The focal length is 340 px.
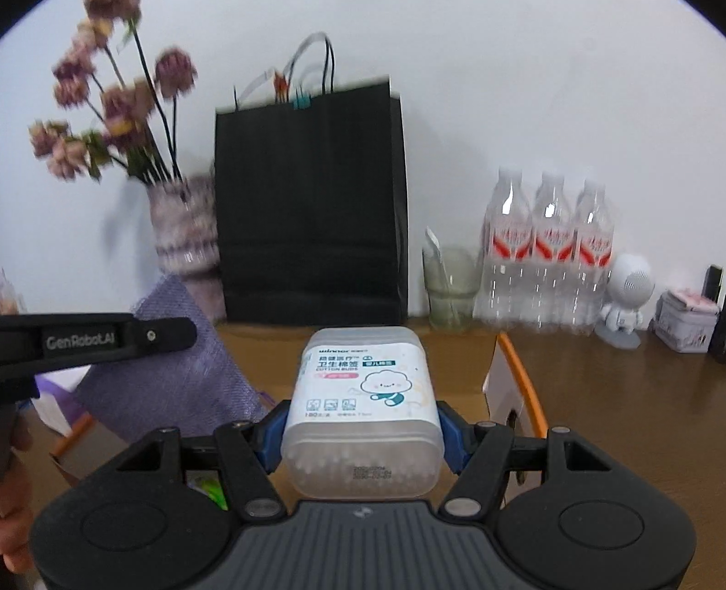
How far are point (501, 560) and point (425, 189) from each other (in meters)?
0.480

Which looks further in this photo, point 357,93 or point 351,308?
point 351,308

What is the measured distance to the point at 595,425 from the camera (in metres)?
0.260

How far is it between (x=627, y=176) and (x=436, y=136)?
30.3cm

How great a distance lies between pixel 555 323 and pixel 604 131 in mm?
307

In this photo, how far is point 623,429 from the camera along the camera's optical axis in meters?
0.246

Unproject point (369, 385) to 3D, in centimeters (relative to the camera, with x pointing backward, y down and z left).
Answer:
(-11.4, 3.1, -0.2)

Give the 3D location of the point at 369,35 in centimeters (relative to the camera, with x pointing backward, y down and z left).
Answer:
(-39.8, -39.0, -0.9)

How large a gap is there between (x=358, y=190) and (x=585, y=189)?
1.041ft

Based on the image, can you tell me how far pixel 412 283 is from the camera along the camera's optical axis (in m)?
0.516

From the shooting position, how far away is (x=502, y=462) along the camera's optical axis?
6.8 cm

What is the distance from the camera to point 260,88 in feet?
1.408

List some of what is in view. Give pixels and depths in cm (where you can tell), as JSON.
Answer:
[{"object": "wooden table", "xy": [615, 386], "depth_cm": 31.2}, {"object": "cardboard box", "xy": [468, 371], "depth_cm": 31.7}, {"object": "printed tin", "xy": [686, 327]}, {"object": "translucent cotton-bud box", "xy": [363, 400], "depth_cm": 10.7}]

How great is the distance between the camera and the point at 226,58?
0.449 m

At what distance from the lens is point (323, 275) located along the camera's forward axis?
16.90 inches

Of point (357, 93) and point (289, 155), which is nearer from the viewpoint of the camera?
point (357, 93)

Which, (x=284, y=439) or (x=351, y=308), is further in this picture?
(x=351, y=308)

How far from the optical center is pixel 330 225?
40.6cm
